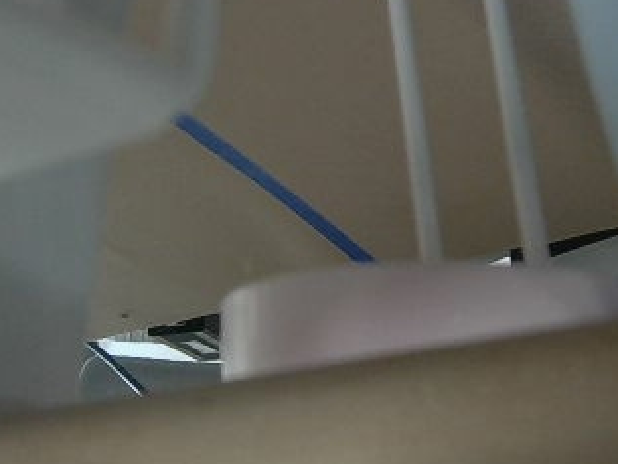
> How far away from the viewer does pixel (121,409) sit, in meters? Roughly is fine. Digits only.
0.10
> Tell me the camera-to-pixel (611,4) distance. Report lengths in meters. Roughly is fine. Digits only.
0.13
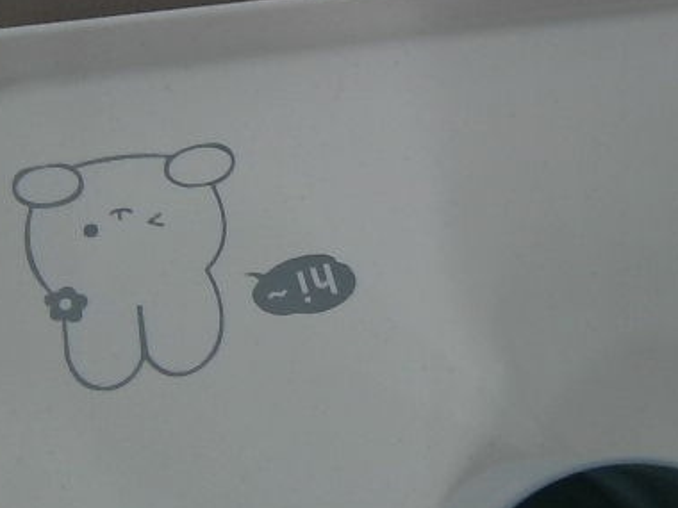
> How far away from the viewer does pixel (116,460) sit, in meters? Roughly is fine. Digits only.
0.22
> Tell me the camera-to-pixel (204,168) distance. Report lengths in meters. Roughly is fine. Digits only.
0.23
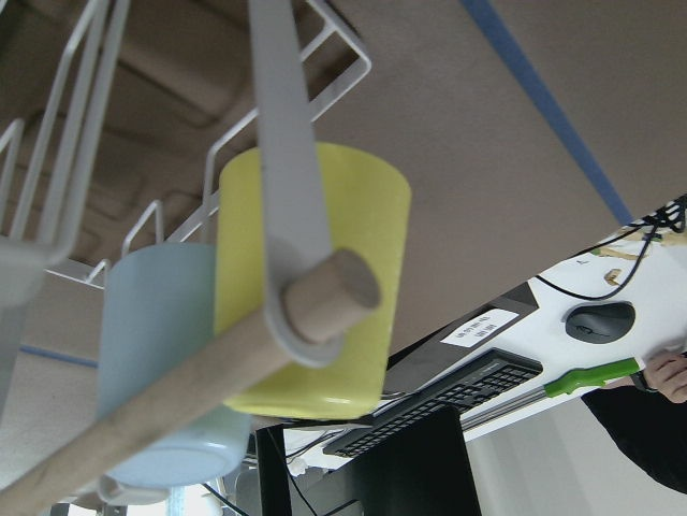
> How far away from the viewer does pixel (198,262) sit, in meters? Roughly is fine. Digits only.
0.20
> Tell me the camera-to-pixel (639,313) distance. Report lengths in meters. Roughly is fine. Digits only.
0.76
